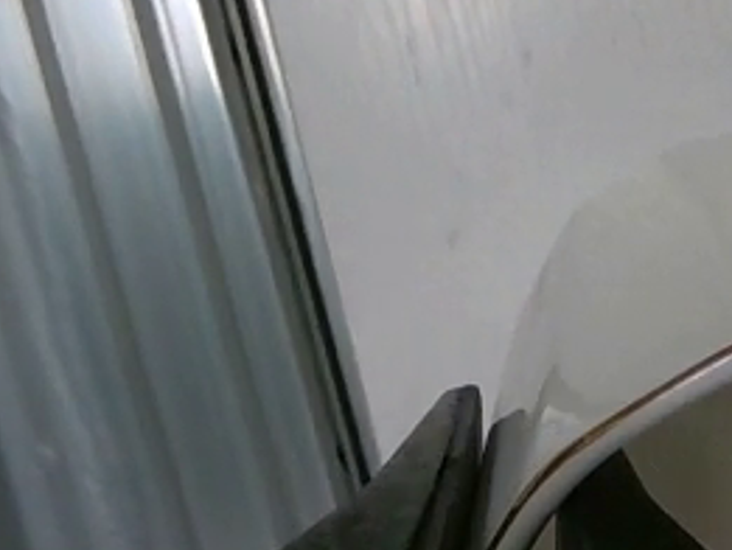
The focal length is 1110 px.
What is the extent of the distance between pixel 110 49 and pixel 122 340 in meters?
0.075

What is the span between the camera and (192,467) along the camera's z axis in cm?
30.0

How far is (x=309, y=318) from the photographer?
0.943 ft

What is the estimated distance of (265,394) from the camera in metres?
0.291

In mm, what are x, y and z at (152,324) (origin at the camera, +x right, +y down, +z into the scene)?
(-54, 13, 299)

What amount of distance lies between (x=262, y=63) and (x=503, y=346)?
0.092m

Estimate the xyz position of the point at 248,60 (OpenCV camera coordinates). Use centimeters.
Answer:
(-2.8, -5.3, 28.3)

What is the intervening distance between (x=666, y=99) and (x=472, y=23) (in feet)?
0.163

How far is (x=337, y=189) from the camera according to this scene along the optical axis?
0.279m

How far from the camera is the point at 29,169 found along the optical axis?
11.95 inches

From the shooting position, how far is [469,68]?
0.869 ft

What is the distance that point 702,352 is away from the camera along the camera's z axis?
0.328 feet

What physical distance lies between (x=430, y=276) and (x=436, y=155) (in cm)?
3.0

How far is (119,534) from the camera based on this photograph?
0.310 meters

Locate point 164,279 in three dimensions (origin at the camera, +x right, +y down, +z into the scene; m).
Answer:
(-0.051, 0.001, 0.296)

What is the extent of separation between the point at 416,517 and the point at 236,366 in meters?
0.198

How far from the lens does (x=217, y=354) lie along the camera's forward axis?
29.4 cm

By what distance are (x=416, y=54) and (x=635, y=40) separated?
0.053 metres
